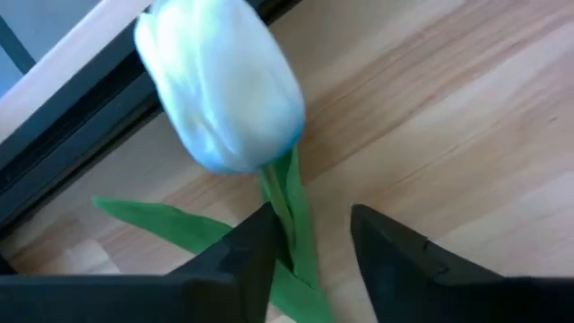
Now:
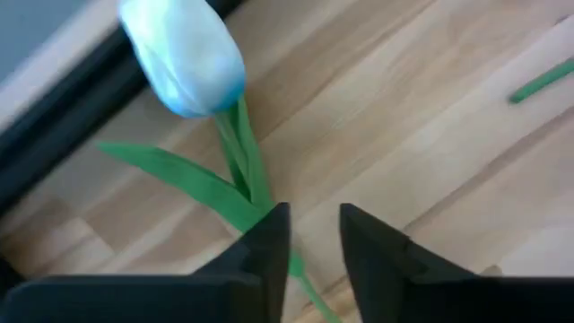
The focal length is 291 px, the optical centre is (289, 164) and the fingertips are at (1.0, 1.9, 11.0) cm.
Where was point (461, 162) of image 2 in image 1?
out of view
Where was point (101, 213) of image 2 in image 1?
[120, 239]
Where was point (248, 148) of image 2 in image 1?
[294, 202]
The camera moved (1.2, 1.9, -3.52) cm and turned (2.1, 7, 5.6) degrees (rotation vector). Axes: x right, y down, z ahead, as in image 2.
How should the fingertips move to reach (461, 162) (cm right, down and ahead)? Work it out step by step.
Match in image 1: out of view, so can't triangulate
Depth ≈ 14.5 cm
Right of the camera = (x - centre x) * depth / focal length = (461 - 289) * 14.5 / 291 = 8.6 cm
Down from the camera = (y - centre y) * depth / focal length = (162 - 164) * 14.5 / 291 = -0.1 cm
Offset = (right, down, depth) - fingertips = (8.6, -0.1, 14.5) - (1.0, 1.9, 11.0) = (7.6, -2.0, 3.5) cm
Between the fingers? no
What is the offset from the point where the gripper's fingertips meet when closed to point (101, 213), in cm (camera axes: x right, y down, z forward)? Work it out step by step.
Match in image 1: (120, 239)
Lens distortion: small
Corrected for the turn = (120, 239) rotated by (-2.1, -7, -5.6) degrees = (76, 277)
Parallax in y = 277 - 213 = 64 px
Pixels from centre = 277 - 164 = 113 px
Depth = (focal length * move down - pixels from centre * move ahead) / parallax = (291 * 1.9 - 113 * (-3.52)) / 64 = (552.9 - (-397.76)) / 64 = 950.66 / 64 = 14.9 cm
Right of the camera = (x - centre x) * depth / focal length = (101 - 289) * 14.9 / 291 = -9.6 cm
Down from the camera = (y - centre y) * depth / focal length = (213 - 164) * 14.9 / 291 = 2.5 cm
Offset = (right, down, depth) - fingertips = (-9.6, 2.5, 14.9) - (1.0, 1.9, 11.0) = (-10.6, 0.6, 3.9) cm
Between the fingers? no
